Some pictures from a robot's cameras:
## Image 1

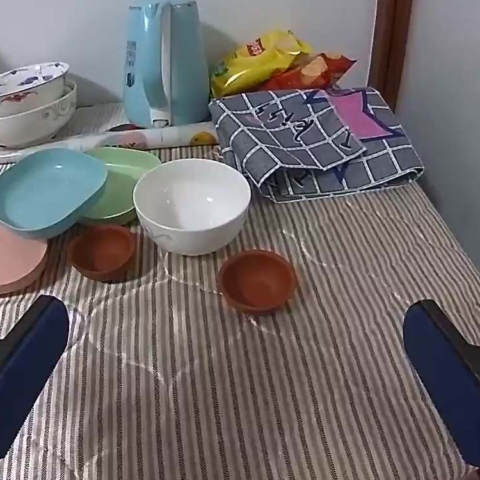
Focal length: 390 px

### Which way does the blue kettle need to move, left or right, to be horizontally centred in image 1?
Right.

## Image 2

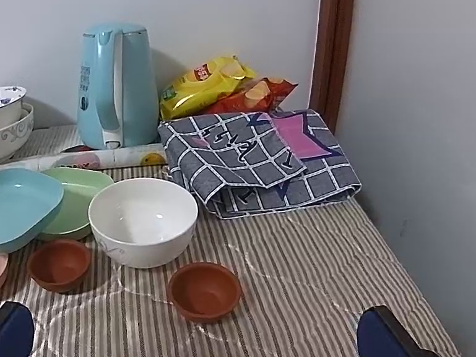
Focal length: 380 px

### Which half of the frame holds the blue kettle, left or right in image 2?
Left.

